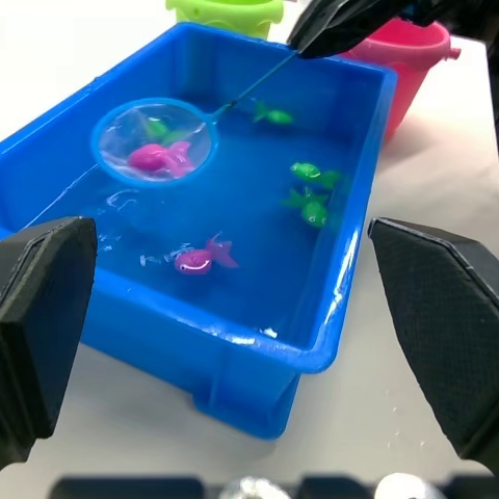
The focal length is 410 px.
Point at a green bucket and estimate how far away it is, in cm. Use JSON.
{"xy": [251, 18], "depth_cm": 34.8}
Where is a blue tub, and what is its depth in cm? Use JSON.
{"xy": [234, 337], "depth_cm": 14.5}
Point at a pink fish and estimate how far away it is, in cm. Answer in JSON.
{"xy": [195, 262], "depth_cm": 23.5}
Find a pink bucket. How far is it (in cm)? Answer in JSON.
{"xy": [430, 47], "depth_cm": 30.0}
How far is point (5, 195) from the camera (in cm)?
21.6
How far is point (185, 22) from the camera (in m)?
0.350
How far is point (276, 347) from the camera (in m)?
0.144
